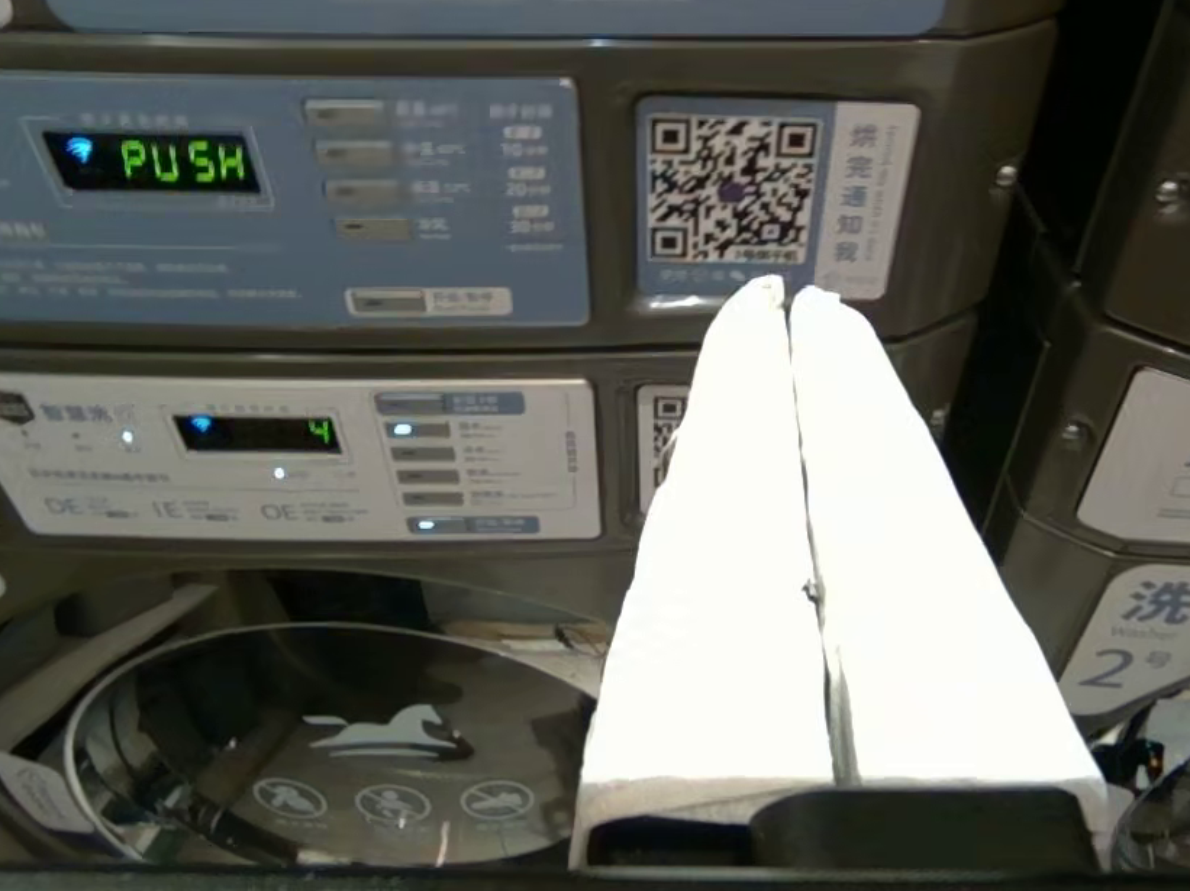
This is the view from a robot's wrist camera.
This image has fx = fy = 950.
Q: Do you know how wide the QR sticker at <734, 164> is? Measure in cm. Number only.
A: 6.2
Q: Estimate the camera's range to the QR sticker at <734, 164>. Measure in cm. Number only.
A: 34.4
